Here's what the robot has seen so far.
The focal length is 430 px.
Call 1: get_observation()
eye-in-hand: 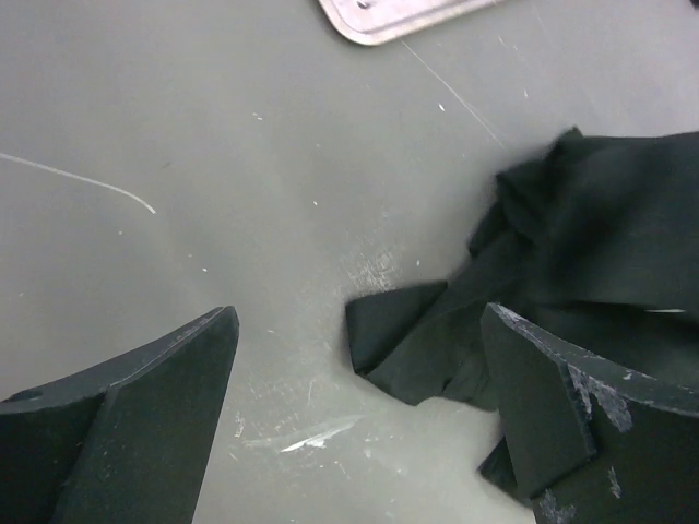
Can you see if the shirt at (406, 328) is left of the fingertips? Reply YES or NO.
NO
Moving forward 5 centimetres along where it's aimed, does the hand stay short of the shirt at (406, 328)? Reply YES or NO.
YES
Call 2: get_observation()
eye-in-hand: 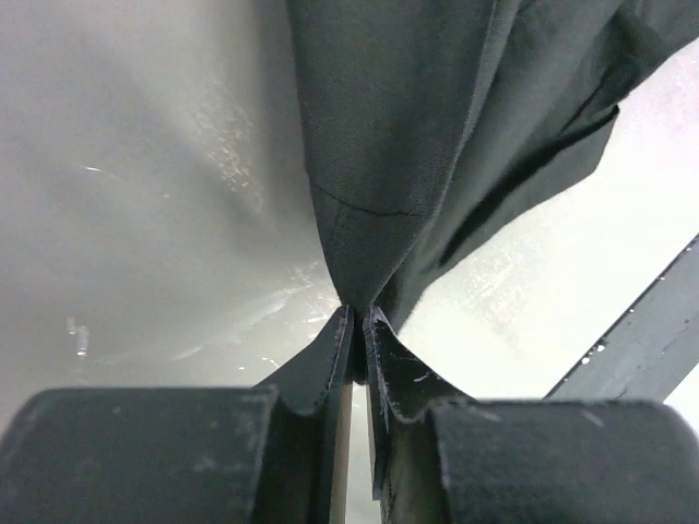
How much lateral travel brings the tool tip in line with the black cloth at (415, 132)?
It comes to 2.1 centimetres right.
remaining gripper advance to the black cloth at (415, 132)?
5.9 centimetres in the pointing direction.
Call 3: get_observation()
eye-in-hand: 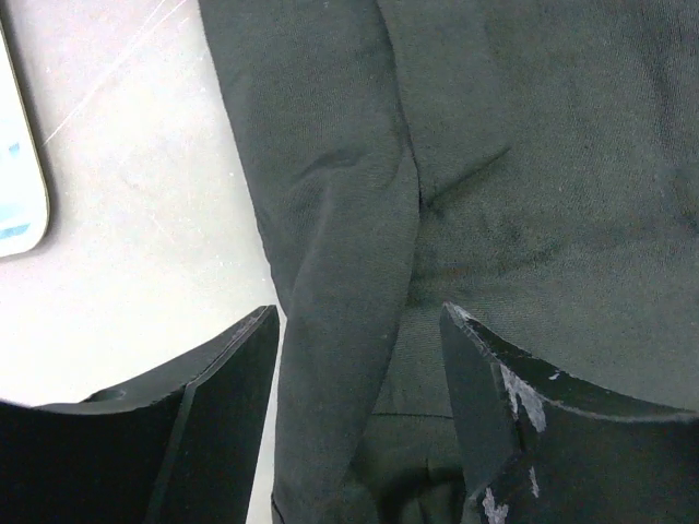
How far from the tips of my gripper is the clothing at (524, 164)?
10.1 centimetres from the fingertips.
